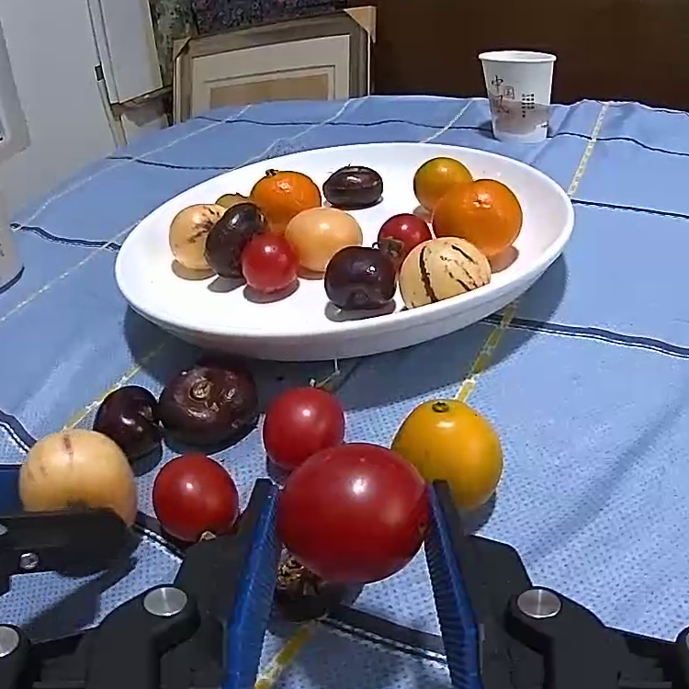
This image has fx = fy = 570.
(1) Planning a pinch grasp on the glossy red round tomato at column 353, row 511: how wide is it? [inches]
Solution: About 1.2 inches
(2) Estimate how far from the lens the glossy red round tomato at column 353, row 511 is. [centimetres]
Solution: About 10.6 centimetres
